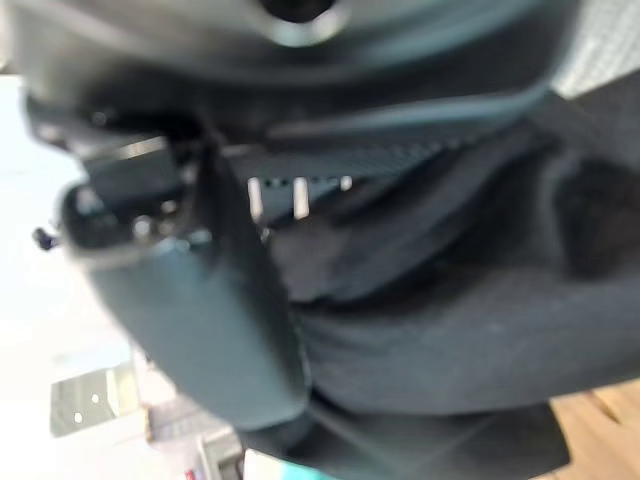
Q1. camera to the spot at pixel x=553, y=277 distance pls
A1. Maybe 7.9 cm.

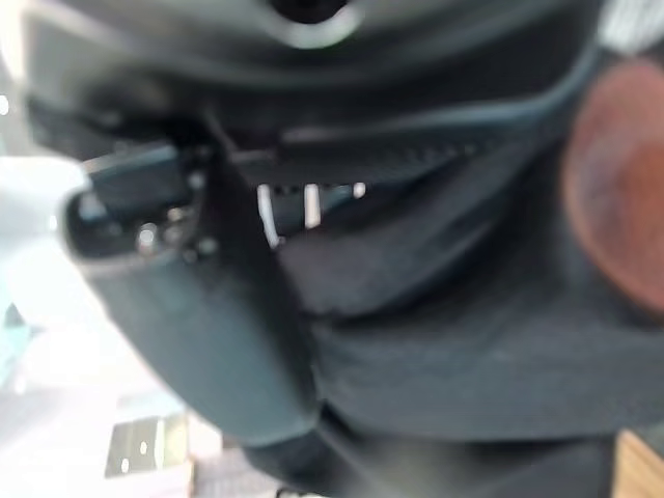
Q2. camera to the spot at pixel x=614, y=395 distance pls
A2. Maybe 8.4 cm.

